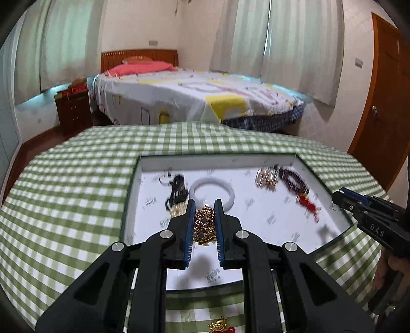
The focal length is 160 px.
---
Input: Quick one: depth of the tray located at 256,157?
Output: 301 millimetres.
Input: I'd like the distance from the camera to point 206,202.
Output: 229 millimetres.
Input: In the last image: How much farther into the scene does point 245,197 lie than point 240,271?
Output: 97 millimetres.
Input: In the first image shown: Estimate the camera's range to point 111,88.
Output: 1066 millimetres.
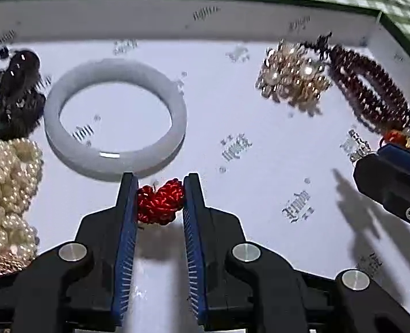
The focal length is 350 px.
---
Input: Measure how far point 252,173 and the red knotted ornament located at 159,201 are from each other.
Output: 63 millimetres.
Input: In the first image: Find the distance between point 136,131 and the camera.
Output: 385 millimetres.
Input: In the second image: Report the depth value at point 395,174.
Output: 135 millimetres.
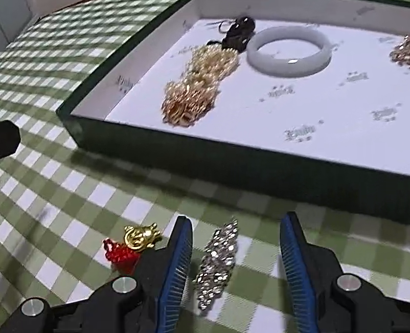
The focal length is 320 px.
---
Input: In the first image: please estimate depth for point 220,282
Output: 136 millimetres.
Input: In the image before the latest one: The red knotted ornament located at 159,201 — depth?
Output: 121 millimetres.
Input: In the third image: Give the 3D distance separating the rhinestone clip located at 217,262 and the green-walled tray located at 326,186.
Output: 59 millimetres.
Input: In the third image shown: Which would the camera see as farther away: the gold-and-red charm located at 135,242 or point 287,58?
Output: Point 287,58.
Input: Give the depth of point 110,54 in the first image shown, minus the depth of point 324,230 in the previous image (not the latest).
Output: 1340 millimetres.
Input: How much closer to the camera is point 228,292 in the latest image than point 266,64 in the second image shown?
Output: 83 millimetres.
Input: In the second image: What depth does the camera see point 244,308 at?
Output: 72 millimetres.
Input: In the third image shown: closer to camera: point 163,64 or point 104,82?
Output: Point 104,82.
